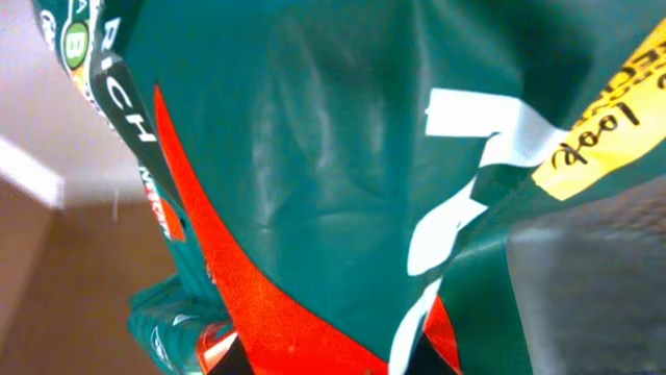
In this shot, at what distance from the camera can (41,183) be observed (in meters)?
0.600

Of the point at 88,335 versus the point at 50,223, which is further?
the point at 50,223

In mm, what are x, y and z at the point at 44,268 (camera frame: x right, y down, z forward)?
(-487, 134, 563)

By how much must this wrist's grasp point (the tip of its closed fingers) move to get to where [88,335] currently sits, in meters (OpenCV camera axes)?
(-0.371, 0.191, 0.413)

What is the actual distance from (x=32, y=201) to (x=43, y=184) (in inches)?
1.50

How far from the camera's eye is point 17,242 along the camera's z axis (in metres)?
0.546

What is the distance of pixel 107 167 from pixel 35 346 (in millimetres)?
289

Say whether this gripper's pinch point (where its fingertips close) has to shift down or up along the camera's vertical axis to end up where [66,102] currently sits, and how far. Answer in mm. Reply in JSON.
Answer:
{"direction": "up", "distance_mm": 148}

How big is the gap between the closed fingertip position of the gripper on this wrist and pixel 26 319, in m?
0.662

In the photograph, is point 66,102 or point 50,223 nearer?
point 66,102

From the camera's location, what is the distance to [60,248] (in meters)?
0.579

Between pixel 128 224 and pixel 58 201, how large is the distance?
154 mm

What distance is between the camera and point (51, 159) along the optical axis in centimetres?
55.2

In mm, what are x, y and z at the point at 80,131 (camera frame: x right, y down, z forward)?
(-375, -84, 496)

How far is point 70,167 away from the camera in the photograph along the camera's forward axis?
0.573 m

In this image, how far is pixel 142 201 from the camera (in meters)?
0.625

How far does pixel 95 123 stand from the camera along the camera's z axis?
1.581ft

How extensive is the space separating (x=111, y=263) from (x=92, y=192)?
0.529ft

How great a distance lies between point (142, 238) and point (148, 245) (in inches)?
0.79

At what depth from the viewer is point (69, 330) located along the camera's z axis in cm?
51.2

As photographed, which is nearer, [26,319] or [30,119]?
[30,119]

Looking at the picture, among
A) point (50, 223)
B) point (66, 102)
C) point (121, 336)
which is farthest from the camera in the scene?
point (50, 223)

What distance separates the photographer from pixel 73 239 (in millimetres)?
588

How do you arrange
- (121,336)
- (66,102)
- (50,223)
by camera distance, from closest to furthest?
(66,102)
(121,336)
(50,223)

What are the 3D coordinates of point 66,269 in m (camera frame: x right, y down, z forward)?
(-0.449, 0.136, 0.561)

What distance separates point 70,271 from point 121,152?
0.718 ft
